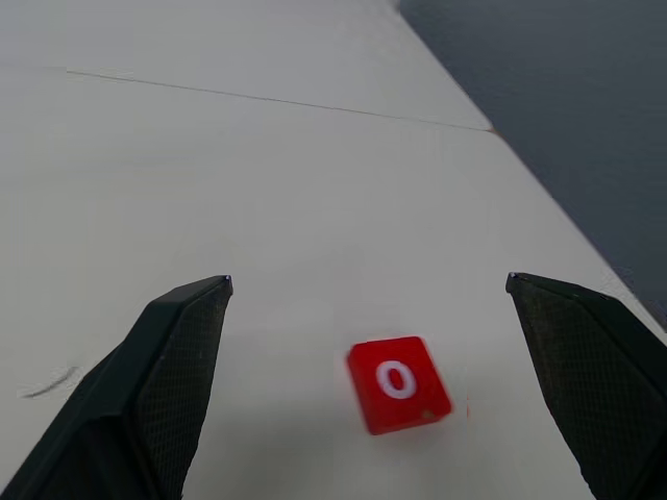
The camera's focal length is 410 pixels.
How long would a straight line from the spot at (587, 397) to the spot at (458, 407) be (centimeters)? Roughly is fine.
10

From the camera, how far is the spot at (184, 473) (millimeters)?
73

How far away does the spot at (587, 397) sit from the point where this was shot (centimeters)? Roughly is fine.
7

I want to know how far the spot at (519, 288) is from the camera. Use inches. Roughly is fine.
4

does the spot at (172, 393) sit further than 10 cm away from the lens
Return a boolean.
False

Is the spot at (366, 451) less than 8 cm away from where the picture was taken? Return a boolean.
False

